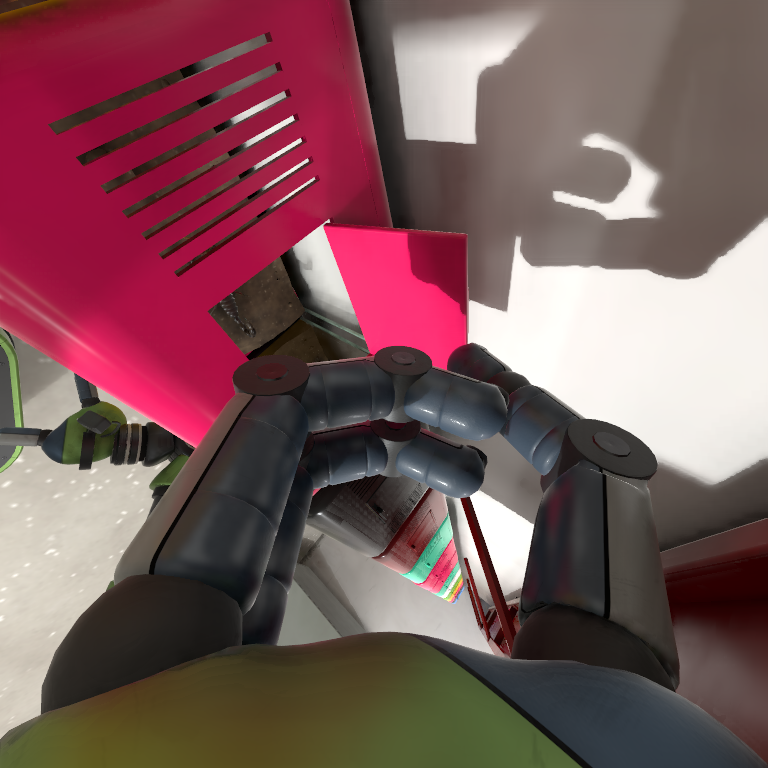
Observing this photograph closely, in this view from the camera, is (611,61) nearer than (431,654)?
No

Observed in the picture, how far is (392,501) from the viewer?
0.338 meters

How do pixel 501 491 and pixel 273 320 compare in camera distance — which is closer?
pixel 273 320

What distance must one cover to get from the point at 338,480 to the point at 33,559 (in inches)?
74.58

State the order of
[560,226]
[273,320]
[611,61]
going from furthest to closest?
1. [273,320]
2. [560,226]
3. [611,61]

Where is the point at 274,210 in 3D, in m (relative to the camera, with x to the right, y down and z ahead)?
(-0.039, -0.062, 0.114)

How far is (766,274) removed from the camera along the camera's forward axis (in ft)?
0.337

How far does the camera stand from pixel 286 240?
0.399ft

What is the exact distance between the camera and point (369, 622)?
2528 mm

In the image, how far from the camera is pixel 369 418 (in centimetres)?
8.5

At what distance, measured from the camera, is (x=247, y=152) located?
0.099m

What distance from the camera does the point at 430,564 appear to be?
0.707 m

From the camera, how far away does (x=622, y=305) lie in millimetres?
139

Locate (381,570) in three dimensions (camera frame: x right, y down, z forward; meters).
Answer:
(-0.021, 1.599, 2.721)

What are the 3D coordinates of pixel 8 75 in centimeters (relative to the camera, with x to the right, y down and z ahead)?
(-7.4, -6.1, 6.3)

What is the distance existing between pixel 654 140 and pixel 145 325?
16.6 centimetres

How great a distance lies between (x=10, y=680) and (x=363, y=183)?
96.18 inches

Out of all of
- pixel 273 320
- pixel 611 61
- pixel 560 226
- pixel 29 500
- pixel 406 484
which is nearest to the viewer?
pixel 611 61

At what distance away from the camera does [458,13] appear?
0.105 metres

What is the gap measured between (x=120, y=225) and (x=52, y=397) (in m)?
1.448

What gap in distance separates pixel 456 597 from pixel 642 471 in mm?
2486

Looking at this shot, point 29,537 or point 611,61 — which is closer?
point 611,61

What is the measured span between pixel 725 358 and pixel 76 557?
80.84 inches
